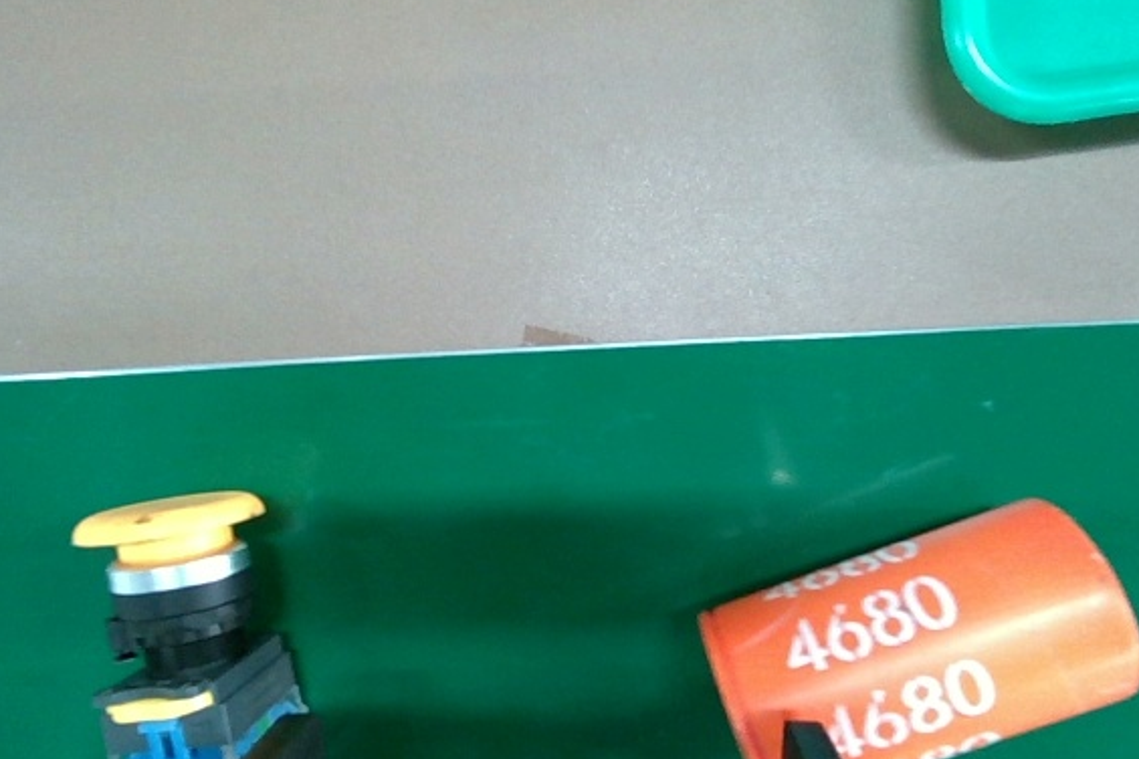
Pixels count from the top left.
Prompt: Viewing this image upside down (turned, not mirrored), which side of the yellow-capped push-button switch is the numbered orange cylinder @ (919, 648) on, right or left?
Response: Left.

Prompt: Say the yellow-capped push-button switch is blown rightward. Does it drift toward the edge or the middle of the image?
Response: The middle.

Prompt: Would turning the camera to the left make the numbered orange cylinder @ (919, 648) drift toward the edge of the frame?
Response: Yes.

